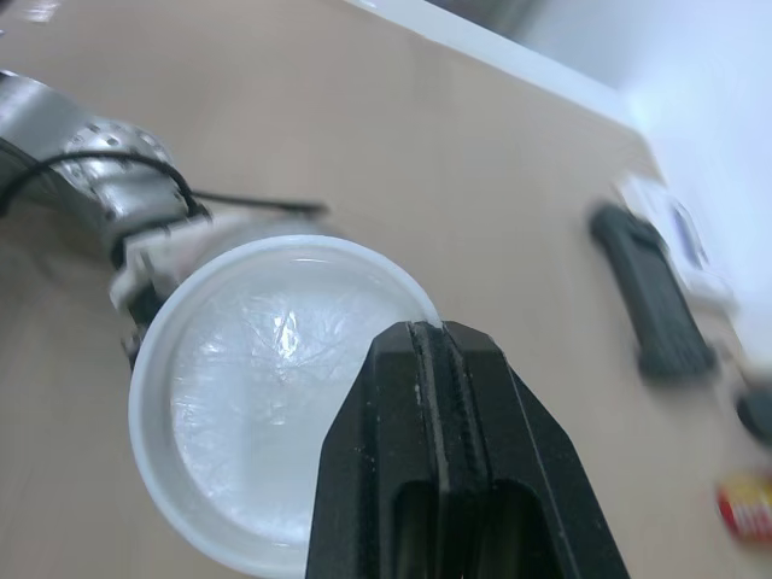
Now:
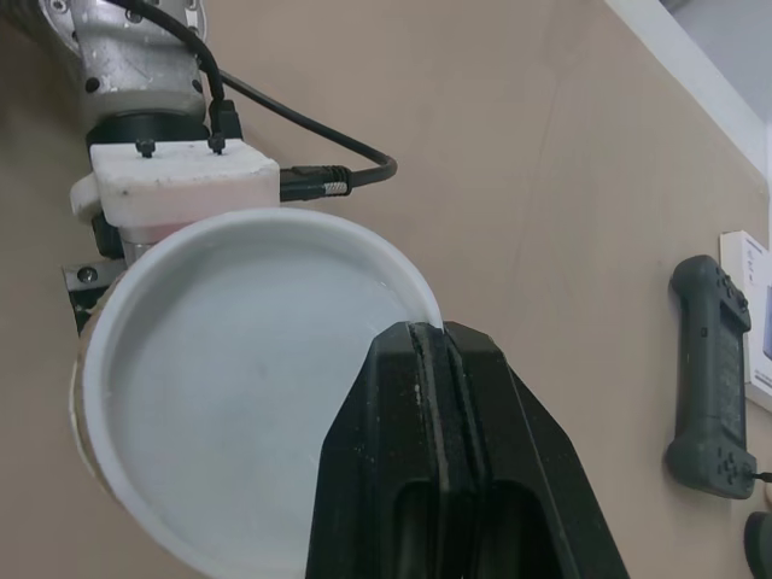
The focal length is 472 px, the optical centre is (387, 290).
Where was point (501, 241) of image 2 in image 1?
[434, 244]
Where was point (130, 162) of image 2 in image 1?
[150, 246]
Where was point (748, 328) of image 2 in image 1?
[663, 247]
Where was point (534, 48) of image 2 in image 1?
[408, 98]
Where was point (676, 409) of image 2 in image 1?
[632, 328]
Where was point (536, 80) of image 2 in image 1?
[417, 120]
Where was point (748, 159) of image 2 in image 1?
[617, 123]
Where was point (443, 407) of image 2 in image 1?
on the gripper
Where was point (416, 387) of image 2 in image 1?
on the gripper
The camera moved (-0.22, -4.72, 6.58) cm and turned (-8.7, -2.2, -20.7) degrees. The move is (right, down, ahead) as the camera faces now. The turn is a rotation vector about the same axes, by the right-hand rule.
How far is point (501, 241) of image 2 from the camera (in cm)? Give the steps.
Match in image 1: (434, 244)
Lens distortion: small
With the camera's turn undone = (434, 244) rotated by (8.7, 2.2, 20.7) degrees = (480, 195)
Parallax in y = 195 − 241 = -46 px
Pixels from centre = 195 − 290 = -95 px
Depth = (focal length × move down − pixels from centre × move ahead) / parallax = (472 × (-4.72) − (-95) × 6.58) / (-46) = (-2227.84 − (-625.1)) / (-46) = -1602.74 / (-46) = 34.8 cm
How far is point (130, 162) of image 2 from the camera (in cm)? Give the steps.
Match in image 1: (150, 246)
Lens distortion: small
With the camera's turn undone = (150, 246) rotated by (8.7, 2.2, 20.7) degrees = (207, 94)
Parallax in x = 207 − 130 = 77 px
Pixels from centre = 207 − 387 = -180 px
Depth = (focal length × move right − pixels from centre × move ahead) / parallax = (472 × (-0.22) − (-180) × 6.58) / 77 = (-103.84 − (-1184.4)) / 77 = 1080.56 / 77 = 14.0 cm
